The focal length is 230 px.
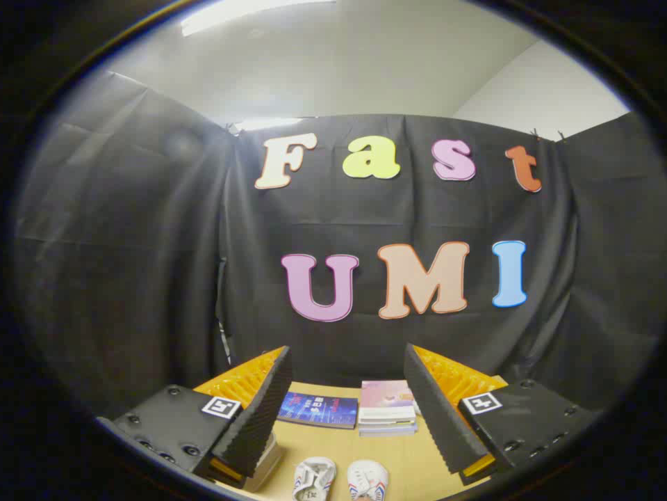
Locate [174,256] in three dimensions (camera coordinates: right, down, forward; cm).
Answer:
(-62.0, 1.8, 73.2)

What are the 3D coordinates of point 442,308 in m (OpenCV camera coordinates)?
(0.397, 0.243, 0.744)

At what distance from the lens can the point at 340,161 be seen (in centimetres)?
89.1

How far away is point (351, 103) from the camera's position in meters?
0.98

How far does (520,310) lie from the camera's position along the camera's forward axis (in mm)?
652

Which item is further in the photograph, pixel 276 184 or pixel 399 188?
pixel 276 184

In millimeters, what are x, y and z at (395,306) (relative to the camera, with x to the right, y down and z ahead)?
(226, 235, 790)

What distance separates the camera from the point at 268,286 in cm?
92.7

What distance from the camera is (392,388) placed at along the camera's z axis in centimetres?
57.7

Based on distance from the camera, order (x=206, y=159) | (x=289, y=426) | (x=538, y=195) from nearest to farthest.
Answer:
1. (x=289, y=426)
2. (x=538, y=195)
3. (x=206, y=159)

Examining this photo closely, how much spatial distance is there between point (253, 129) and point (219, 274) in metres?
0.89

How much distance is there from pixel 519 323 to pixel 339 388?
0.78 meters

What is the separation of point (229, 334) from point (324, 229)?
71.1 cm

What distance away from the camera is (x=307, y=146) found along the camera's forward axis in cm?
93.9

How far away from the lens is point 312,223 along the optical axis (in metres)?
0.89

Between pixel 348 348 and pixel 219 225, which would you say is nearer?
pixel 348 348

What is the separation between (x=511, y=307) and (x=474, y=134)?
2.858 ft

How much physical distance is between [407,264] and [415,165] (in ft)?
1.50

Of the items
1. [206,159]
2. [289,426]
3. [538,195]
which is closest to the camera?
[289,426]

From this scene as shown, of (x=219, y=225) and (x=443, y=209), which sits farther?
(x=219, y=225)

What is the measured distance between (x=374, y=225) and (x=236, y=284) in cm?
65.6

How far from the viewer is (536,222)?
659mm

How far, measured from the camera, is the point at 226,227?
976mm
